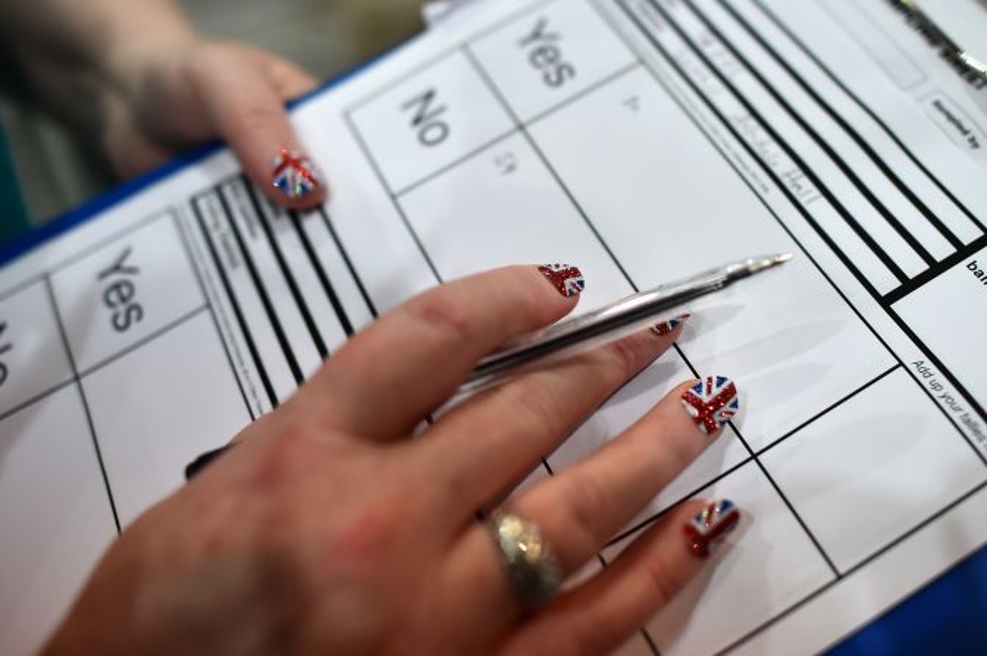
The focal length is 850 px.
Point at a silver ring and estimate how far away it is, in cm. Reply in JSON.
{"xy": [526, 559], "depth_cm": 16.6}
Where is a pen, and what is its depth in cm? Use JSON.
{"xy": [591, 328], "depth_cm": 18.3}
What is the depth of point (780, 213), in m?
0.207
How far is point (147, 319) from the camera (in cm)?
23.2
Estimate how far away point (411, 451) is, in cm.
16.9
